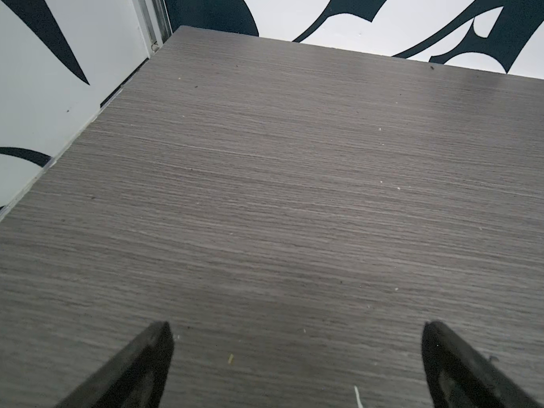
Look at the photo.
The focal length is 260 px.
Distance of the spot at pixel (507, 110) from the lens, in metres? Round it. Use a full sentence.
The spot at pixel (507, 110) appears at a camera distance of 0.28 m.
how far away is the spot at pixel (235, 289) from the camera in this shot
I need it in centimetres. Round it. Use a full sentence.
The distance between the lens and the spot at pixel (235, 289) is 17 cm.
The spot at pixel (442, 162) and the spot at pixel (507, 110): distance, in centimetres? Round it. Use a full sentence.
As the crow flies, the spot at pixel (442, 162) to the spot at pixel (507, 110) is 14 cm.
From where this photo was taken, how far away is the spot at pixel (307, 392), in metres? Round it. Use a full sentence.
The depth of the spot at pixel (307, 392) is 0.14 m.
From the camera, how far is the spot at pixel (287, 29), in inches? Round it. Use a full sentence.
The depth of the spot at pixel (287, 29) is 15 in.
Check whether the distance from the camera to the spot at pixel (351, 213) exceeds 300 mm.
no
